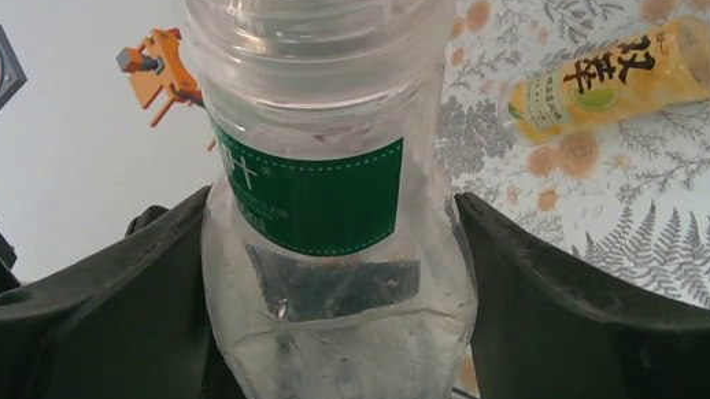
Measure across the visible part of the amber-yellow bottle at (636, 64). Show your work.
Physical size ≈ 5.8 cm
Edge pixels: (629, 38), (649, 112)
Size in pixels = √((649 − 629)² + (112 − 38)²) = 77 px
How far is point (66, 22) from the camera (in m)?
0.68
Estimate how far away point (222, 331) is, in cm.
12.5
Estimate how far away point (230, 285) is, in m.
0.12
